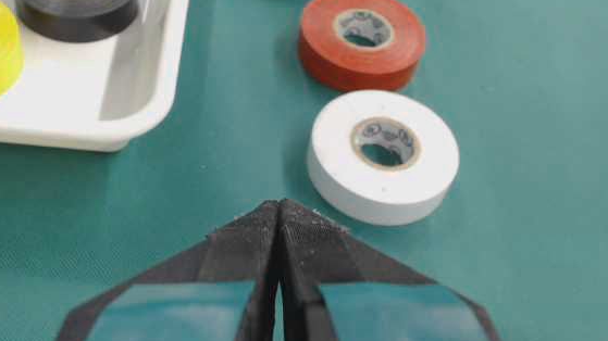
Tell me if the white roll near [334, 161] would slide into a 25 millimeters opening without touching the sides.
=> no
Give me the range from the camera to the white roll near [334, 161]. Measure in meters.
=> 0.26
